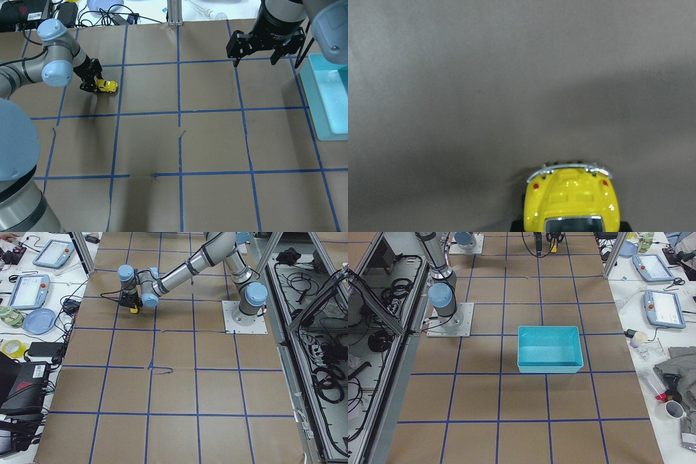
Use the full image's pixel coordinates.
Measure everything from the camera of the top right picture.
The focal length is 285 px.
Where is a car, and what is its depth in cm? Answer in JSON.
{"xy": [570, 226], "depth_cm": 12.9}
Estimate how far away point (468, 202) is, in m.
0.16
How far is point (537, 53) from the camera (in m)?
0.14
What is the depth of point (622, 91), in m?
0.14
